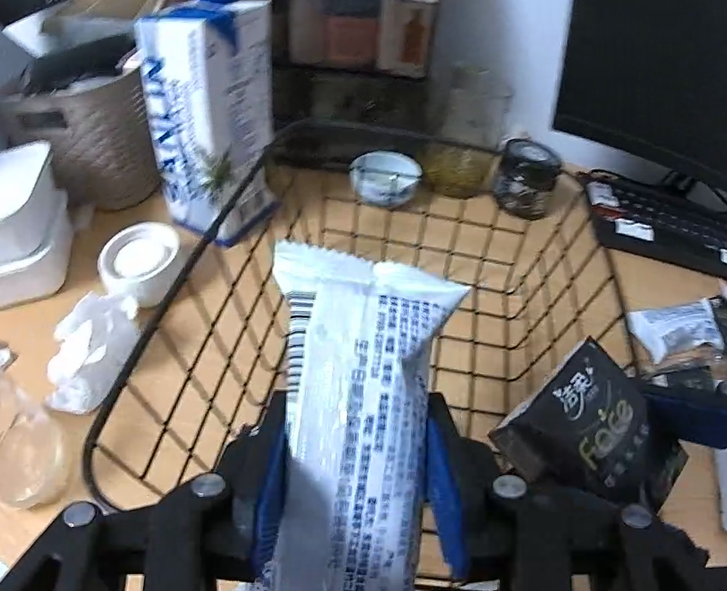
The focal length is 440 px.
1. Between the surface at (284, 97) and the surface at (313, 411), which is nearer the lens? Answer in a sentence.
Of the two, the surface at (313, 411) and the surface at (284, 97), the one nearest the camera is the surface at (313, 411).
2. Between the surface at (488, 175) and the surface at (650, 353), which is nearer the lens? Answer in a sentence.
Of the two, the surface at (650, 353) and the surface at (488, 175), the one nearest the camera is the surface at (650, 353).
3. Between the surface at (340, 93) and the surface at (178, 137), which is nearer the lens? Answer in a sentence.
Of the two, the surface at (178, 137) and the surface at (340, 93), the one nearest the camera is the surface at (178, 137).
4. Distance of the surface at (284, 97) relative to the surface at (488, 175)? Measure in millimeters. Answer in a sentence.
The distance separating the surface at (488, 175) and the surface at (284, 97) is roughly 226 millimetres.
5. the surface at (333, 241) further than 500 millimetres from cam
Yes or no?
No
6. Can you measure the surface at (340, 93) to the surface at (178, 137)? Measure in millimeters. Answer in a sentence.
A straight line from the surface at (340, 93) to the surface at (178, 137) would be 170 millimetres long.
